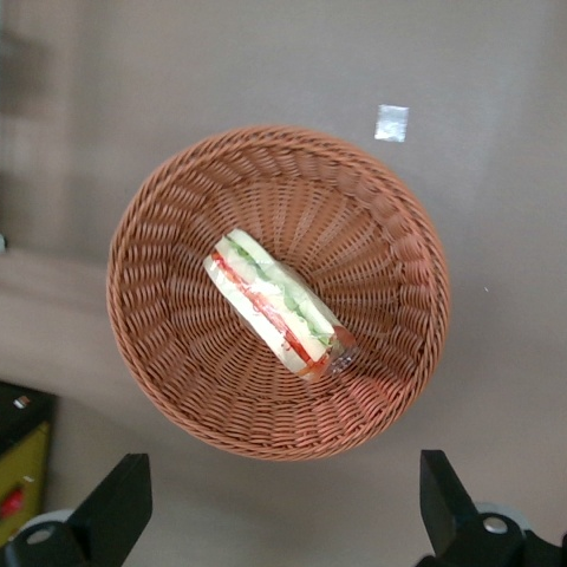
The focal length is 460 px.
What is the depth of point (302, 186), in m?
0.409
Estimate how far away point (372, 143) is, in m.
0.411
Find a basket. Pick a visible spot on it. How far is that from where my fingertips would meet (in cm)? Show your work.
Where the fingertips would meet: pixel (282, 437), depth ≈ 16.3 cm
Basket: pixel (321, 206), depth ≈ 41.2 cm
Ahead = object depth - fingertip depth = 41.2 - 16.3 = 24.9 cm
Right of the fingertips ≈ 1.7 cm
Down from the fingertips ≈ -12.8 cm
Distance = √(ahead² + right² + down²) = √(24.9² + 1.7² + (-12.8)²) = 28.0 cm
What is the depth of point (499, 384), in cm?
45.4
